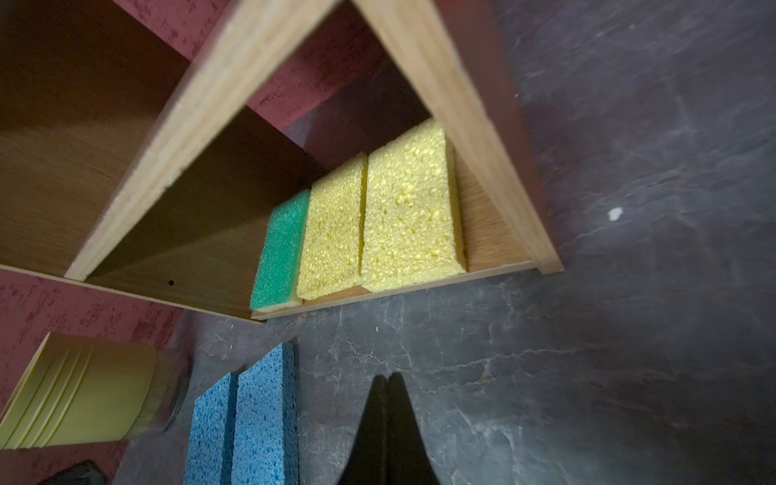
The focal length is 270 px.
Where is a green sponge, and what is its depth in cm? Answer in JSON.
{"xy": [273, 295], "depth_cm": 26.3}
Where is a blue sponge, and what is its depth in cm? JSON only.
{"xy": [265, 462], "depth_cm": 22.4}
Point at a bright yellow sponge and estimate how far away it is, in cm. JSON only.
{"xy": [413, 238], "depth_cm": 18.4}
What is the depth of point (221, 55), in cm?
6.0
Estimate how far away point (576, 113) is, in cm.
18.3
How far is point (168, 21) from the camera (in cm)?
43.0
